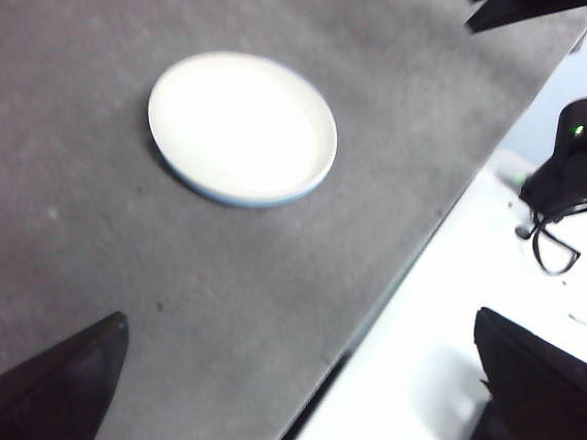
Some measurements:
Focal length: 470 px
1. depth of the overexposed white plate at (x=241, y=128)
526 millimetres.
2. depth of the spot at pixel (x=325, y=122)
535 millimetres.
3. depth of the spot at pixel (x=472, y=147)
594 millimetres.
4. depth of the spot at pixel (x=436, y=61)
657 millimetres.
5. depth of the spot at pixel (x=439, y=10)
712 millimetres.
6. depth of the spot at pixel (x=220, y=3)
625 millimetres.
